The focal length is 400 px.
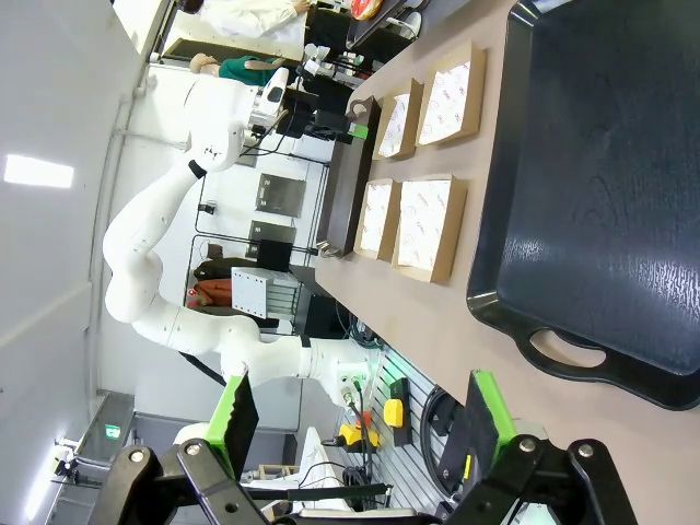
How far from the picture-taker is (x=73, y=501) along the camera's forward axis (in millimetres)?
2461

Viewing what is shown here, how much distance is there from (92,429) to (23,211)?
280.9 cm

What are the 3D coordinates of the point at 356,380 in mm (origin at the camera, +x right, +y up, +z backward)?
(13, -286, -1020)

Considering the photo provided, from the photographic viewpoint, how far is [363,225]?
81.2cm

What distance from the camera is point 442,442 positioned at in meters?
0.69

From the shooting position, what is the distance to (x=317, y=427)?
3933mm

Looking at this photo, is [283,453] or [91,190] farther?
[283,453]

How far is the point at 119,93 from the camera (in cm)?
325.8

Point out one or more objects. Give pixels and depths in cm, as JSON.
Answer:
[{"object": "large black tray", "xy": [613, 197], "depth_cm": 27.6}]

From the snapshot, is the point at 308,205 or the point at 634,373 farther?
the point at 308,205

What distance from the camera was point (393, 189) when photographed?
676mm

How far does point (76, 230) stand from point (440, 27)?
3.57m

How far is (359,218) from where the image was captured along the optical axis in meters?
0.89

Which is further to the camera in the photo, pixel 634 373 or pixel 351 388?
pixel 351 388

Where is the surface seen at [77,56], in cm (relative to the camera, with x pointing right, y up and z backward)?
(-205.1, 161.4, -214.4)

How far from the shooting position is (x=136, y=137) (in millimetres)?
3756

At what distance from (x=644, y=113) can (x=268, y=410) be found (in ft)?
15.56

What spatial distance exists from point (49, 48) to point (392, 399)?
2819 millimetres
